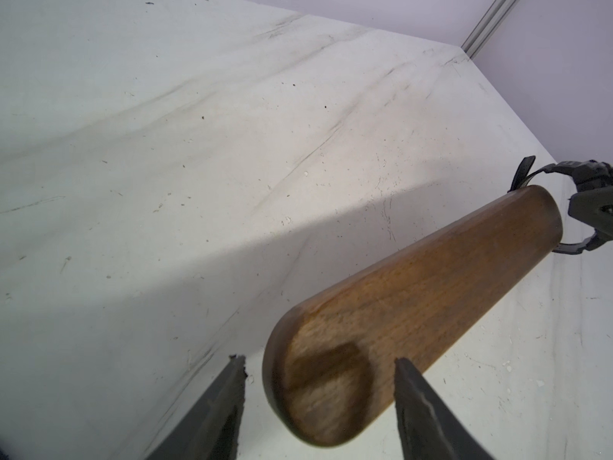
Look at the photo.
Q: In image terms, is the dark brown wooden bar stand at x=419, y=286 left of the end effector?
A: No.
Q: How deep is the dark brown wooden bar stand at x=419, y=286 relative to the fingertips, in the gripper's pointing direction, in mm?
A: 37 mm.
